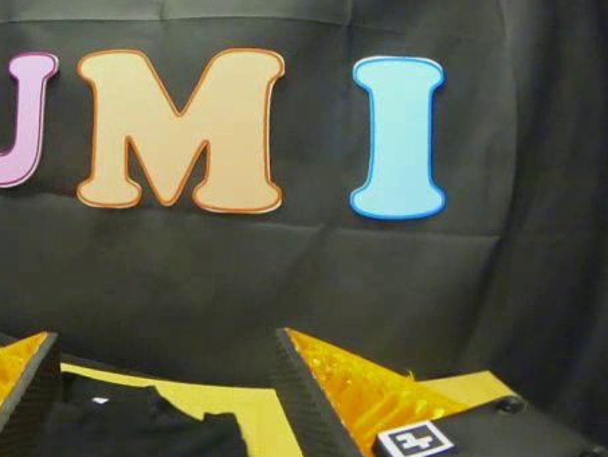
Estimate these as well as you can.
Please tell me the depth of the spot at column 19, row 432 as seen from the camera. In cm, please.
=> 8.5 centimetres.
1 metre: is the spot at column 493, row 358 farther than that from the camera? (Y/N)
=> N.
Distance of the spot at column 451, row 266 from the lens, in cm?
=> 69.1 centimetres.
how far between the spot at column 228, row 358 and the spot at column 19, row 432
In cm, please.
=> 62.0 centimetres.
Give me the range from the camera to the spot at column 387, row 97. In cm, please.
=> 66.9 centimetres.
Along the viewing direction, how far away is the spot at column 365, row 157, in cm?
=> 67.3 centimetres.
